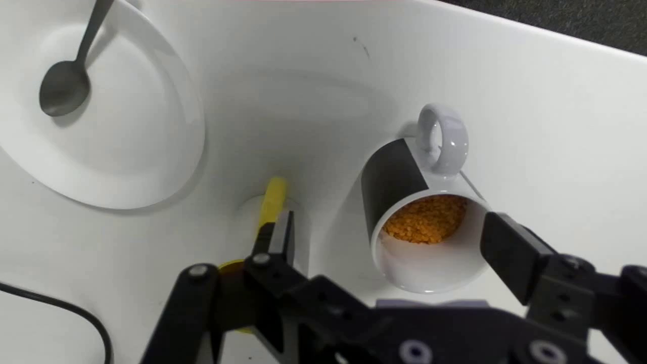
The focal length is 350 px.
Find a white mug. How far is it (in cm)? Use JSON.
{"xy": [412, 172], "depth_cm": 24.4}
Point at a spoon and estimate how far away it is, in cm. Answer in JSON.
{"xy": [66, 81], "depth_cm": 27.6}
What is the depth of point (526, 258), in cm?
12.5
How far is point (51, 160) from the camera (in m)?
0.32
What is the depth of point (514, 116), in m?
0.29
